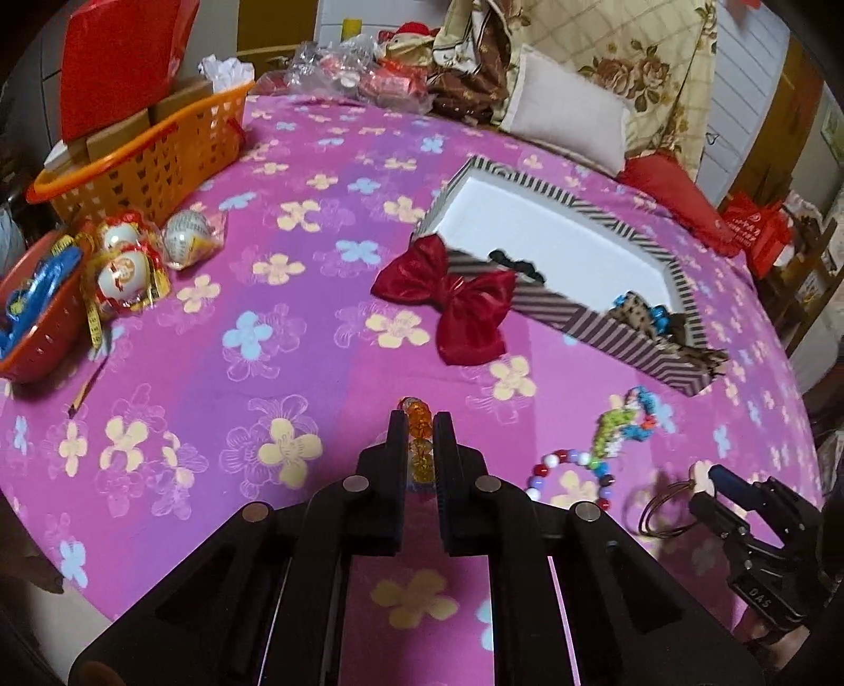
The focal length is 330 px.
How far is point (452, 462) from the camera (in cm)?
8.6
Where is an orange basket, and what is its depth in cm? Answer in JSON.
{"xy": [191, 155], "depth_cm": 27.3}
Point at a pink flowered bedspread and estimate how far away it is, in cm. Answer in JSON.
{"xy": [256, 384], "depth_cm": 19.2}
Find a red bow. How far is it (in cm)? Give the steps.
Position in the image: (473, 308)
Endpoints: (408, 250), (503, 339)
Span in pixels = √((503 − 408)² + (339 − 250)²) = 130 px
Actual span ≈ 10.0 cm
Distance = focal length × actual span / span in pixels = 330 × 10.0 / 130 = 25.4 cm
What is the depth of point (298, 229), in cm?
28.4
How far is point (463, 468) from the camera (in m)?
0.083
